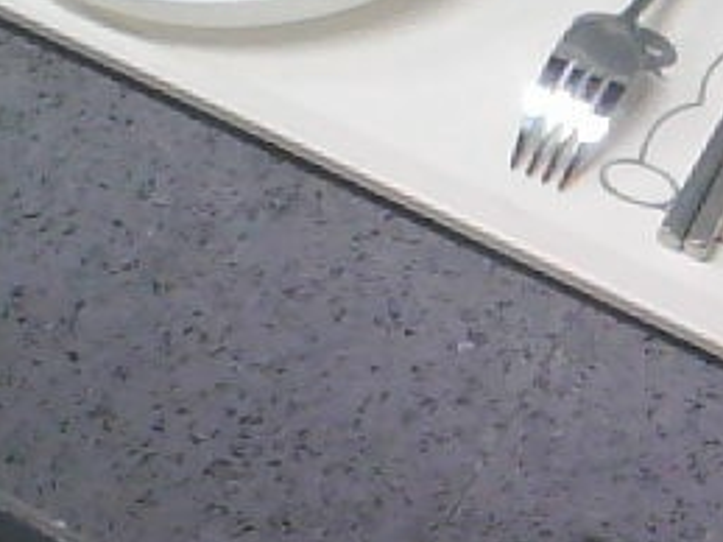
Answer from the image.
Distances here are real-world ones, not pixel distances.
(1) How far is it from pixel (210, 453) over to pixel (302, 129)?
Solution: 3.8in.
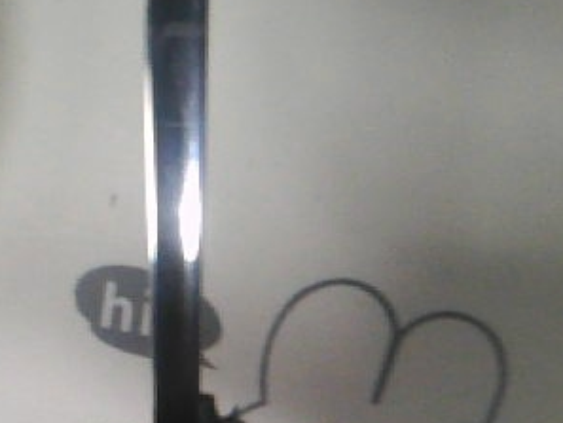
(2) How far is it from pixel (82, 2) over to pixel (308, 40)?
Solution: 1.8in.
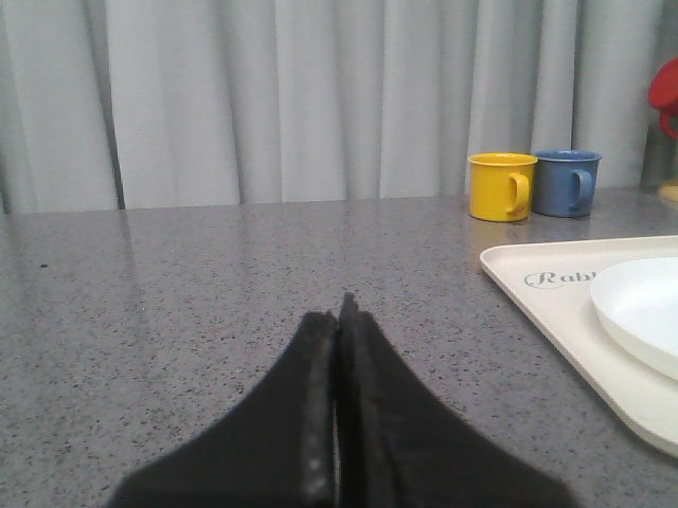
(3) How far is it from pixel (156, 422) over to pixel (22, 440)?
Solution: 2.5in.
